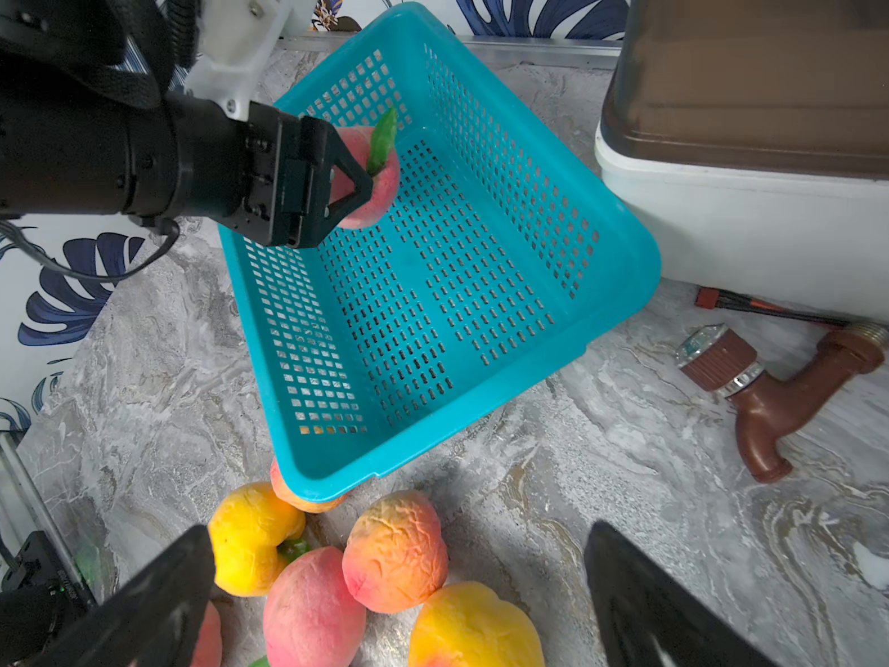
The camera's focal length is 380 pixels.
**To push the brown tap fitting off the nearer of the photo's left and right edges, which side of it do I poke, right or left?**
Left

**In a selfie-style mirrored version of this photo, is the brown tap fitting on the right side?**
No

